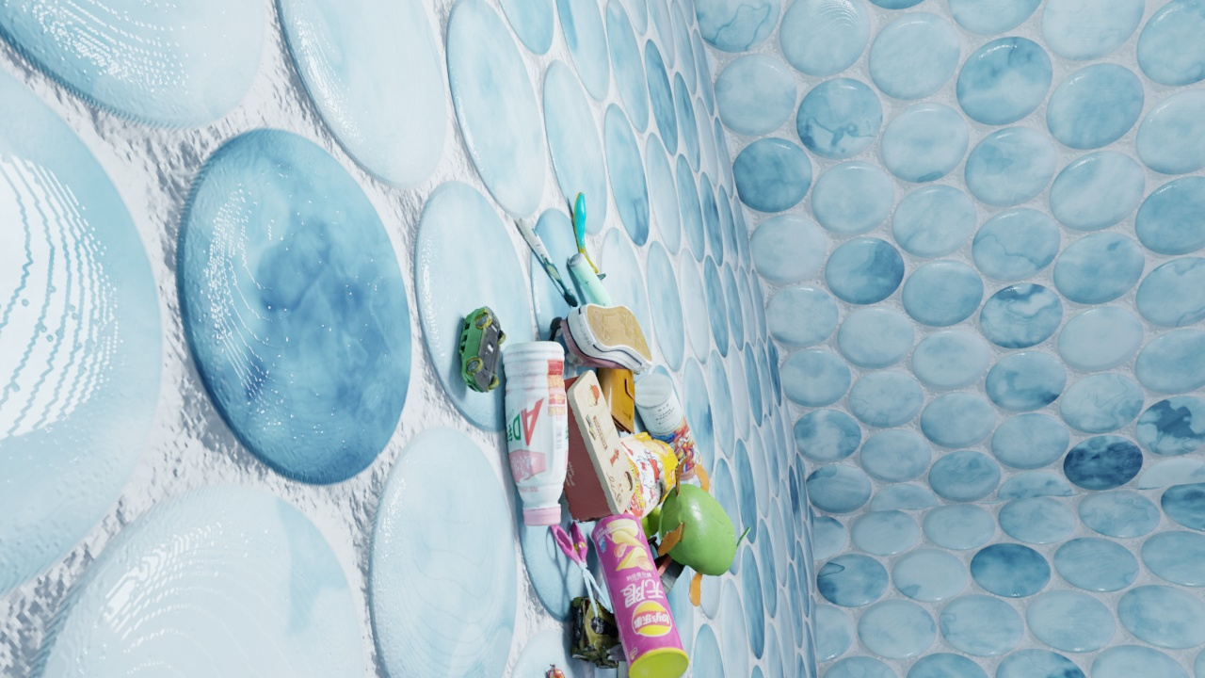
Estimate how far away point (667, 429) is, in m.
1.434
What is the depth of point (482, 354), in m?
0.852
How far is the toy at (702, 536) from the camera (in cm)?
129.9
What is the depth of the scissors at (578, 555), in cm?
102.3
